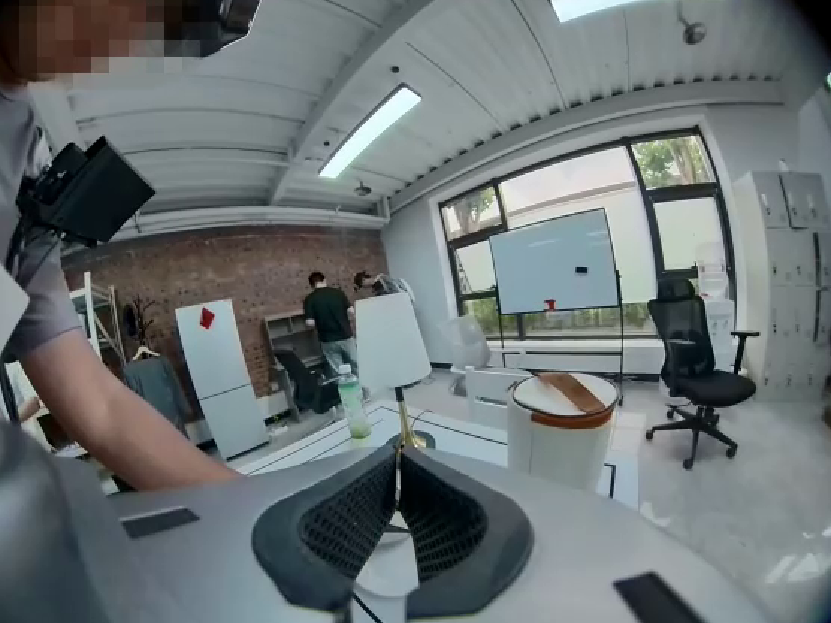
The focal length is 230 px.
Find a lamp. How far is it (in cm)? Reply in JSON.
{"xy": [390, 344], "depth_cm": 43.8}
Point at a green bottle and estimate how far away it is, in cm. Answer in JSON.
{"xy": [354, 402], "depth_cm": 61.1}
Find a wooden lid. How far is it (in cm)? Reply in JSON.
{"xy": [562, 413], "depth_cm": 20.8}
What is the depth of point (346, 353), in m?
2.538
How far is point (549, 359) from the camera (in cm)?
233.9
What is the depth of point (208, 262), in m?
2.095
